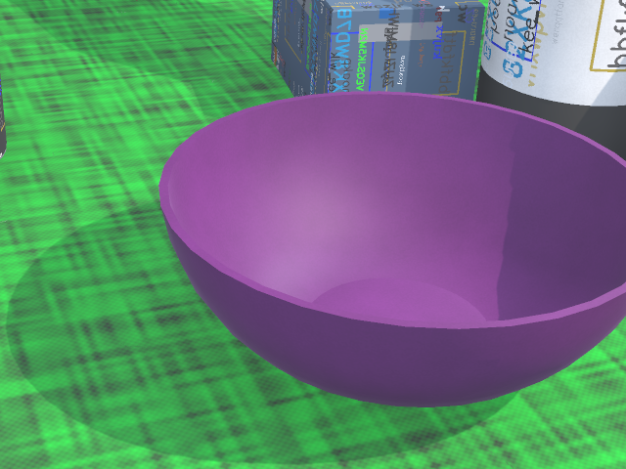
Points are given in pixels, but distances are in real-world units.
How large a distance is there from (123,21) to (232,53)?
8.2 cm

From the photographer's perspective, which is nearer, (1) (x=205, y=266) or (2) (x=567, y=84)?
(1) (x=205, y=266)

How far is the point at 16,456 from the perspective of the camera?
337mm

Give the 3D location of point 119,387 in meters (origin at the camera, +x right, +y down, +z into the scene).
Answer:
(-0.063, 0.050, 0.368)

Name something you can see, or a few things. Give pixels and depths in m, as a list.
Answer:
- bowl (402, 242): 0.440 m

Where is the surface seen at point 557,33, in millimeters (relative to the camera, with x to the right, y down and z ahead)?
(105, -87, 484)

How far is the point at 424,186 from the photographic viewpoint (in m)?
0.45

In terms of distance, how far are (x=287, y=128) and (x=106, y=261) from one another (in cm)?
8.8

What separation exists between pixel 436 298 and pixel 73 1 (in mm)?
393

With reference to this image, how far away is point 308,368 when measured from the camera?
0.33 meters

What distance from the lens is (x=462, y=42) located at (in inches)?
20.82

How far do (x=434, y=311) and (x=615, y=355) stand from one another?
0.216 ft

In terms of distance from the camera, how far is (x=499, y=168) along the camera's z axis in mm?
437

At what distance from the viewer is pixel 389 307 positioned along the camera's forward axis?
0.41 meters

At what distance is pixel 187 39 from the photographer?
2.165 feet

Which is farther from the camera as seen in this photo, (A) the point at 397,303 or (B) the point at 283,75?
(B) the point at 283,75

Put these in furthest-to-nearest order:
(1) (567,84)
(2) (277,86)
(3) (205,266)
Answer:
(2) (277,86) > (1) (567,84) > (3) (205,266)

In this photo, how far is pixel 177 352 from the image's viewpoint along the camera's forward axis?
387 millimetres
